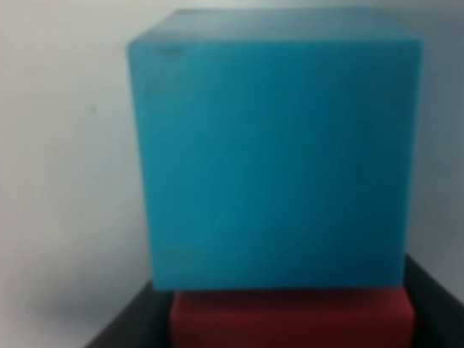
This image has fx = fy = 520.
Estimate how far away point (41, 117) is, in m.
0.115
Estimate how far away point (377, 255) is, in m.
0.083
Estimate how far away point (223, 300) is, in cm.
9.0
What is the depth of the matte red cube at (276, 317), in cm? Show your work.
Actual size ≈ 4.1 cm
Edges: (170, 317), (414, 317)
Size in pixels = 414 − 170 = 244 px
Distance = focal length × actual size / size in pixels = 520 × 4.1 / 244 = 8.7 cm
